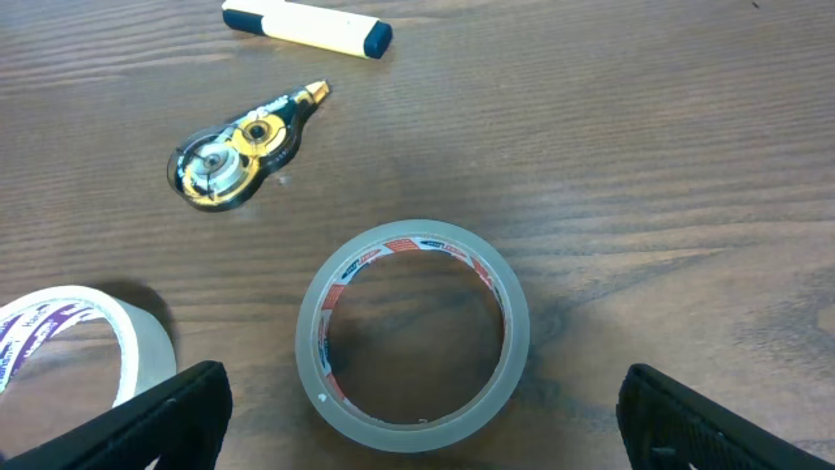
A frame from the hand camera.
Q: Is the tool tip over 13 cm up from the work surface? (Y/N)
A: N
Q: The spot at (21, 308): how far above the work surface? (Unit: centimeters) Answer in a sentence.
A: The spot at (21, 308) is 2.3 cm above the work surface.
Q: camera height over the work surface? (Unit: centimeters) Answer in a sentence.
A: The lens's height over the work surface is 17.7 cm.
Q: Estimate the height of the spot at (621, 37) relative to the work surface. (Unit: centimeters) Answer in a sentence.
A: The spot at (621, 37) is 0.0 cm above the work surface.
